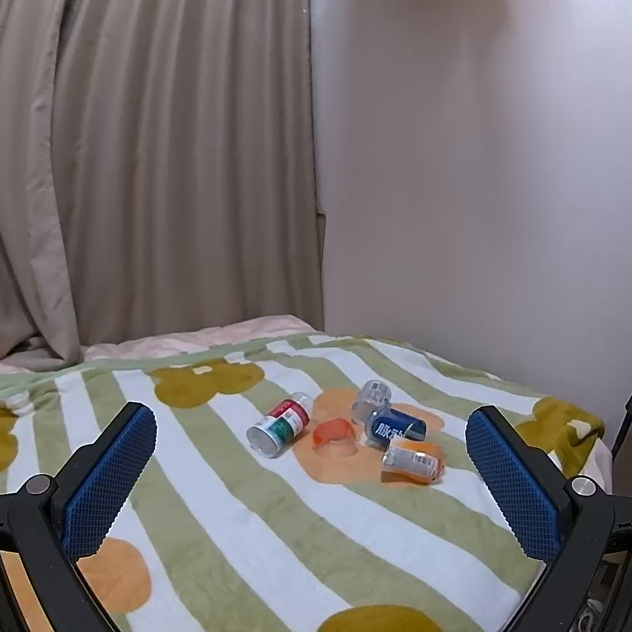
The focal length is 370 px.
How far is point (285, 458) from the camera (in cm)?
56.4
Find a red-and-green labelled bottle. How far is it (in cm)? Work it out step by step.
Pixel: (281, 424)
Edges: (254, 450), (309, 406)
Size in pixels = √((309 − 254)² + (450 − 406)²) = 70 px
Physical size ≈ 12.0 cm
Depth = focal length × physical size ÷ size in pixels = 370 × 12.0 ÷ 70 = 63.4 cm
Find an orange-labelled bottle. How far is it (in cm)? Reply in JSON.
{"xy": [413, 460], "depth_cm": 46.8}
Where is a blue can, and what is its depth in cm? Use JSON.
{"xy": [395, 428], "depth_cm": 54.3}
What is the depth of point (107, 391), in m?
0.699
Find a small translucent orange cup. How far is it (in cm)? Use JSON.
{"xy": [334, 431], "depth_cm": 60.7}
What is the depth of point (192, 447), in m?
0.576
